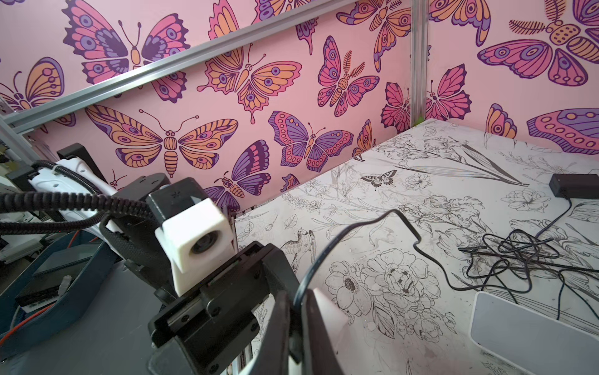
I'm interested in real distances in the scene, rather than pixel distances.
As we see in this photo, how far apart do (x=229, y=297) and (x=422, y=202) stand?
0.431 metres

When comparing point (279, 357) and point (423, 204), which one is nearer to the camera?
point (279, 357)

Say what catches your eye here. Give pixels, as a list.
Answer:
- thin black cable (341, 235)

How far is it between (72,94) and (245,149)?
1.231 feet

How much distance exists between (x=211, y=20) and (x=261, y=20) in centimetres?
11.6

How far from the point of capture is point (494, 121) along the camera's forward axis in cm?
55.0

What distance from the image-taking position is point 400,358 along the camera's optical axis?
270 millimetres

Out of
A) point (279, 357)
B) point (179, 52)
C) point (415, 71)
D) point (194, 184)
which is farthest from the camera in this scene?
point (415, 71)

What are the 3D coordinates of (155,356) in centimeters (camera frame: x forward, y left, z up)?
(13.1, 8.6, -10.1)

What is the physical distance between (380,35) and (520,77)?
1.117ft

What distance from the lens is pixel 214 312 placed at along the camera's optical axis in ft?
0.532

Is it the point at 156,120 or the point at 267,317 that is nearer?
the point at 267,317

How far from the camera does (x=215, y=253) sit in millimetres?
143

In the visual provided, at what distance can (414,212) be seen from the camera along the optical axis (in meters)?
0.434

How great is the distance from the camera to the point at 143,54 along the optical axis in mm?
468

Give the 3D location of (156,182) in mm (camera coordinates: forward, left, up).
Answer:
(200, 130, 0)

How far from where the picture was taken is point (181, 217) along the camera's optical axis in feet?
0.406

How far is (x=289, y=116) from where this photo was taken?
24.49 inches
